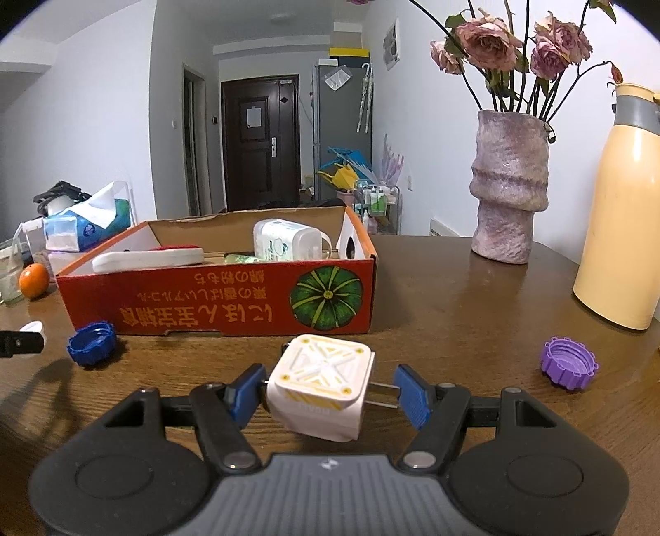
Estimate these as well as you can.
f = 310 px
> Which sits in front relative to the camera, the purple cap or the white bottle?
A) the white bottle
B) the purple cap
B
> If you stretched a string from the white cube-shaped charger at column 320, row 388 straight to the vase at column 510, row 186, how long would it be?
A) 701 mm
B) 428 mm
B
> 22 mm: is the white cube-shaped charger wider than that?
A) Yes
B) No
A
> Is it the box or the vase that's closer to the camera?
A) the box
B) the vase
A
